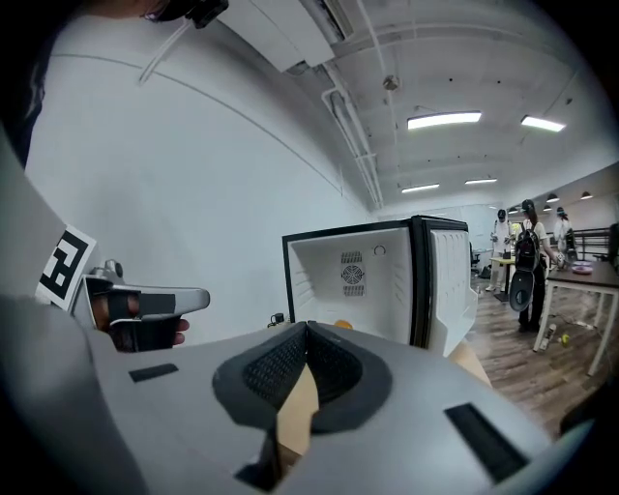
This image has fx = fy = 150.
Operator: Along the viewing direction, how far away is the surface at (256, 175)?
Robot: The surface at (256, 175) sits about 776 mm away.
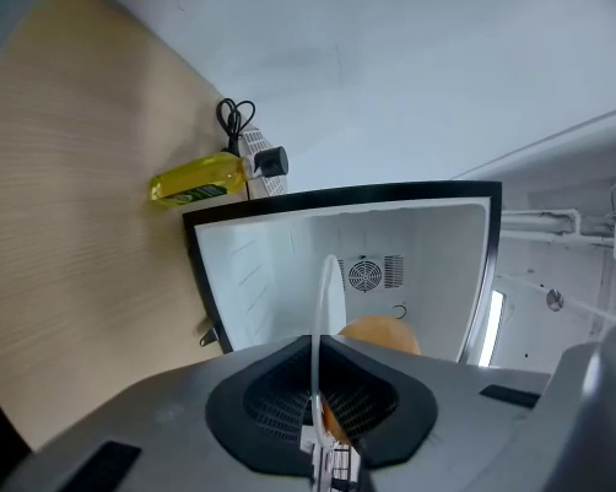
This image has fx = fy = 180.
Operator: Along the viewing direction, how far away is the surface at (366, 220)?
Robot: The surface at (366, 220) sits about 405 mm away.
